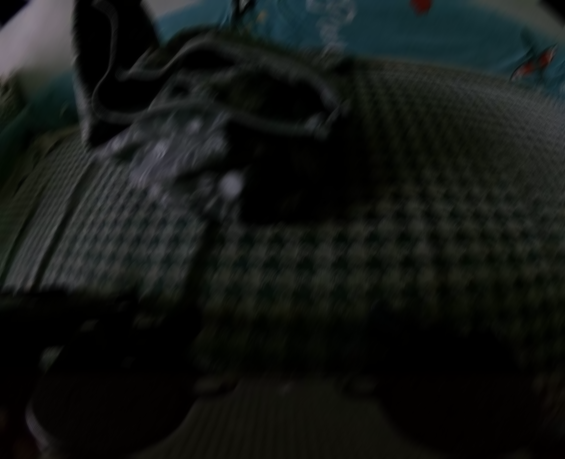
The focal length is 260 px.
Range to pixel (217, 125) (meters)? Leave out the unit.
0.152

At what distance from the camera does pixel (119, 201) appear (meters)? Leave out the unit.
0.278

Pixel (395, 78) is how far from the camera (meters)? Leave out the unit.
0.320

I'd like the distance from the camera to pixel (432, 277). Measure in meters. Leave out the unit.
0.165

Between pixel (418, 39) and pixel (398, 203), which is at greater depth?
pixel (418, 39)

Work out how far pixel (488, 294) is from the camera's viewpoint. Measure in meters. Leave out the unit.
0.148

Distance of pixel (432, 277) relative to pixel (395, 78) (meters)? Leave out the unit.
0.324

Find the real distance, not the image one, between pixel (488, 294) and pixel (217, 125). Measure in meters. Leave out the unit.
0.222

